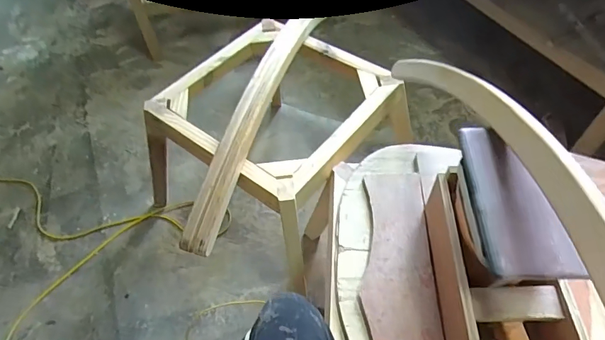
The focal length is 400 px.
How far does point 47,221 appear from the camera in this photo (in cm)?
128.9

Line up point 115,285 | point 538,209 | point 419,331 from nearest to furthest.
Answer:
point 538,209 < point 419,331 < point 115,285

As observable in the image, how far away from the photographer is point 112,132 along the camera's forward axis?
1549mm

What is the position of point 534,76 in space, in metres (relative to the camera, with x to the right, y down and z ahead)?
(0.799, -0.321, 1.372)

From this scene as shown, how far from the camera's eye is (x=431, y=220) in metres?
0.676

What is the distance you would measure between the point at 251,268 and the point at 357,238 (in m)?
0.510

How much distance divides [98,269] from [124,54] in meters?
1.139

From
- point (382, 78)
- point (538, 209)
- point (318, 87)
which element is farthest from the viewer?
point (318, 87)

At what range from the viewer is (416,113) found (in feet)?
4.695

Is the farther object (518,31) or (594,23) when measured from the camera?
(518,31)

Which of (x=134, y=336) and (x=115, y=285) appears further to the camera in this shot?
(x=115, y=285)

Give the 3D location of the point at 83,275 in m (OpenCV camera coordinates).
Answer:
(-0.627, 0.301, 1.138)

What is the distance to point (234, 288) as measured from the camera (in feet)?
3.553

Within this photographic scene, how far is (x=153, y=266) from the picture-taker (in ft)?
3.736

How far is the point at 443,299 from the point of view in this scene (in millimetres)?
606

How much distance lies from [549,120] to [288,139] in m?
0.888

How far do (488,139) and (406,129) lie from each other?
526 millimetres

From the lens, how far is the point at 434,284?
24.57 inches

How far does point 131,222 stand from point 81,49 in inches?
47.35

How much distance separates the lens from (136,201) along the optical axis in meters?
1.271

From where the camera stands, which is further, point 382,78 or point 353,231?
point 382,78

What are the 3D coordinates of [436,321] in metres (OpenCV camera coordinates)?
(0.197, 0.224, 0.587)

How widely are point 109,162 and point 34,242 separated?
34.3 cm
